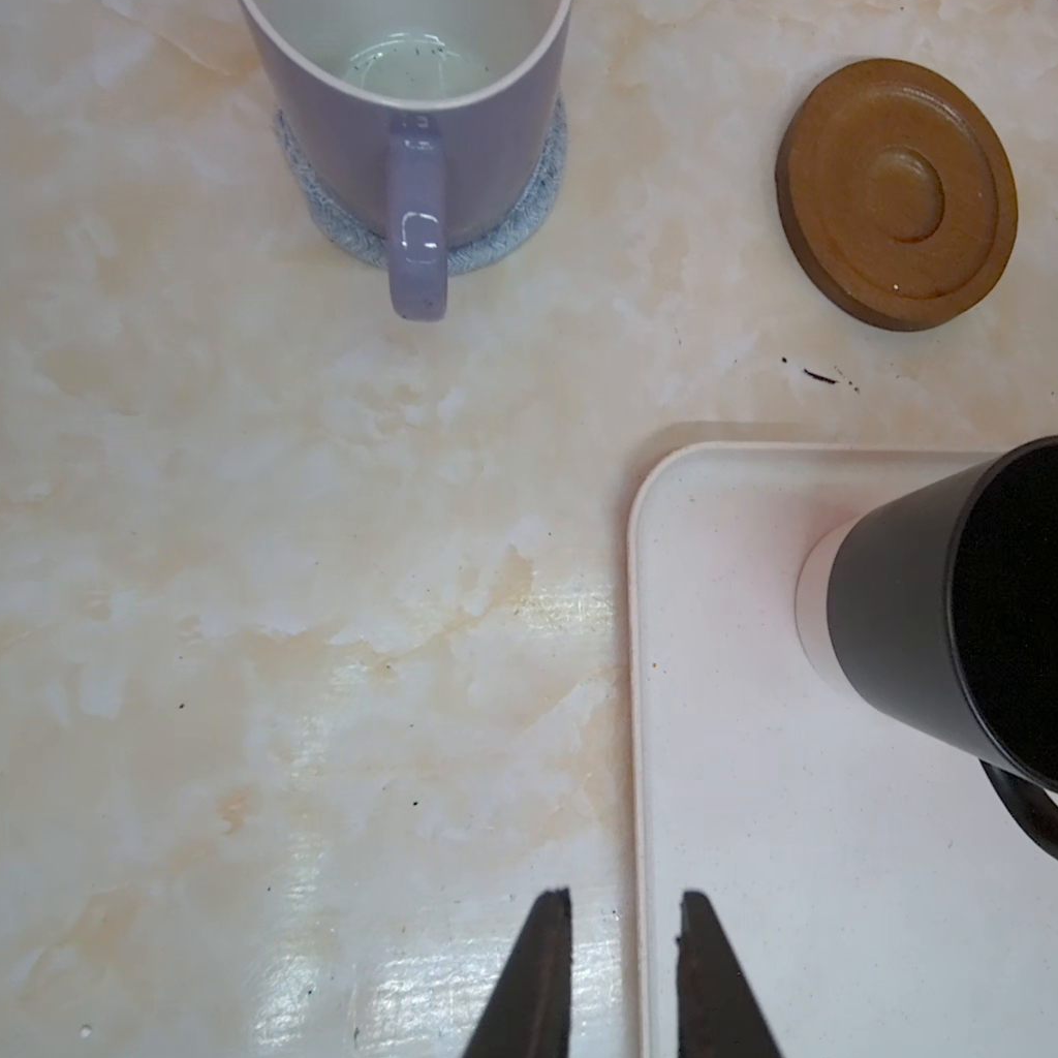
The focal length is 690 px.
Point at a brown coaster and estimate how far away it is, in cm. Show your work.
Position in the image: (896, 185)
Endpoints: (827, 78), (963, 311)
Size in pixels = √((963 - 827)² + (311 - 78)²) = 270 px
Real size ≈ 10.8 cm
Distance = focal length × real size / size in pixels = 690 × 10.8 / 270 = 27.6 cm
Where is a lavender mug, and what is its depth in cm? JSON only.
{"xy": [406, 21], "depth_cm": 25.7}
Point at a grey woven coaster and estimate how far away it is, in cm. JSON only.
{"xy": [359, 241], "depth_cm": 25.2}
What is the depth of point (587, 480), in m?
0.265
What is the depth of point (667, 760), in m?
0.259
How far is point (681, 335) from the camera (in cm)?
27.9
